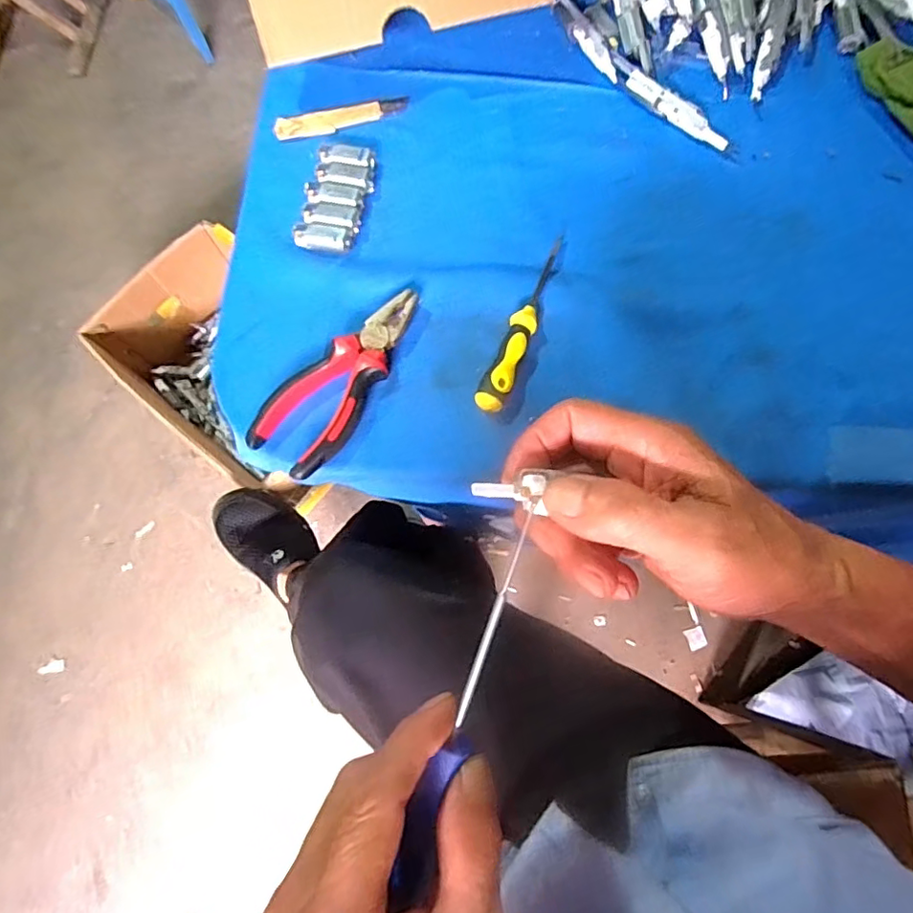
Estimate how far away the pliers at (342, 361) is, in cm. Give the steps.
Opposite edges: (248, 445), (416, 291)
Real span across the view ≈ 16.4 cm
Span in pixels = √((416 − 248)² + (445 − 291)²) = 228 px
Focal length ≈ 560 px
Distance = focal length × real span ÷ span in pixels = 560 × 16.4 ÷ 228 = 40.3 cm
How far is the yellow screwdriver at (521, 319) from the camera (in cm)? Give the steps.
Opposite edges: (563, 239), (484, 413)
Real span across the view ≈ 14.2 cm
Span in pixels = √((563 − 484)² + (413 − 239)²) = 191 px
Distance = focal length × real span ÷ span in pixels = 560 × 14.2 ÷ 191 = 41.6 cm
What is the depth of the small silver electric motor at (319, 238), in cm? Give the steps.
Opposite edges: (292, 235), (353, 241)
Real span across the view ≈ 4.9 cm
Span in pixels = √((353 − 292)² + (241 − 235)²) = 61 px
Distance = focal length × real span ÷ span in pixels = 560 × 4.9 ÷ 61 = 45.0 cm
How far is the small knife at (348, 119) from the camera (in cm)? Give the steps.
Opposite edges: (272, 131), (405, 108)
Real span across the view ≈ 11.8 cm
Span in pixels = √((405 − 272)² + (131 − 108)²) = 135 px
Distance = focal length × real span ÷ span in pixels = 560 × 11.8 ÷ 135 = 48.9 cm
